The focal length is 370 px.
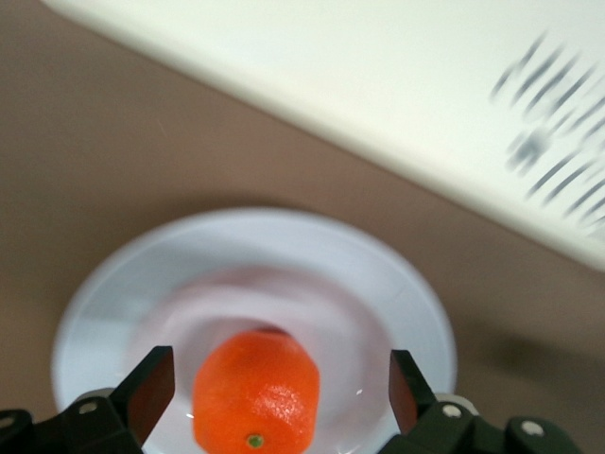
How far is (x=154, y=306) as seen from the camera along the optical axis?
0.203 metres

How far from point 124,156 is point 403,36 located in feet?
0.494

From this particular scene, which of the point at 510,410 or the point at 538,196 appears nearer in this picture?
the point at 538,196

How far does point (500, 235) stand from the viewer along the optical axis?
0.701 ft

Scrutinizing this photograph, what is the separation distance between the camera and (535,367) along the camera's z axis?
0.244 m

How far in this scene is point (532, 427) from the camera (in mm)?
96

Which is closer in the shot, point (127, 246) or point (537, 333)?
point (127, 246)

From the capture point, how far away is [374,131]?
0.187 m

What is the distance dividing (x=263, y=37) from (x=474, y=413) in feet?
0.562

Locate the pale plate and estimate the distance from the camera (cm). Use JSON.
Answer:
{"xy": [397, 311], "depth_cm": 21.4}

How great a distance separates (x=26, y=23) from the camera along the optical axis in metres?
0.165

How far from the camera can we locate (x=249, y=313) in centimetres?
21.3

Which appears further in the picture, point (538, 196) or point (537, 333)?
point (537, 333)

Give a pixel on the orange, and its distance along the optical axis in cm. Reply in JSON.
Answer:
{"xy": [257, 392], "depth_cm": 17.3}

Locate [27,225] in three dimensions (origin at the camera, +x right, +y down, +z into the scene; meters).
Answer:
(-0.150, -0.003, 0.196)

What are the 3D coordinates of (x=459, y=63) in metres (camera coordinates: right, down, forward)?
(0.076, -0.082, 0.179)

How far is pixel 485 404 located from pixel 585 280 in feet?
0.347

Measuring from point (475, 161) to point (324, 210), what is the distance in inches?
3.33

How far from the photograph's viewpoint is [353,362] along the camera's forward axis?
0.232 metres
